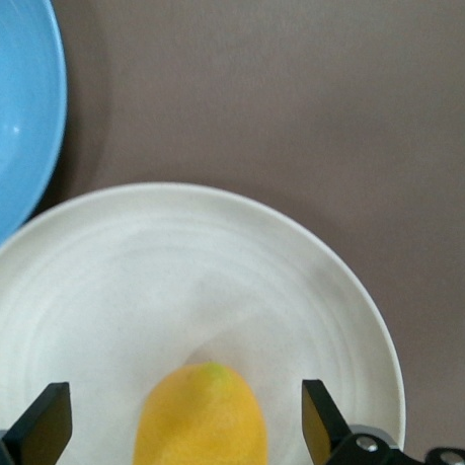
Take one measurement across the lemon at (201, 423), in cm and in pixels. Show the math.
Real size ≈ 5.5 cm
Edges: (139, 423), (264, 423)
Apparent size = 264 - 139 = 125 px
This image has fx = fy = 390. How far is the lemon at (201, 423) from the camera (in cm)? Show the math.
Depth = focal length · real size / apparent size = 390 · 5.5 / 125 = 17.2 cm
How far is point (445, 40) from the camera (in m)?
0.19
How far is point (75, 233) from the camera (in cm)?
18.7
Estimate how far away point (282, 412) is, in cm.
20.2
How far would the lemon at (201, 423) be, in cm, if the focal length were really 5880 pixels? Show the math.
Depth = focal length · real size / apparent size = 5880 · 5.5 / 125 = 258.7 cm
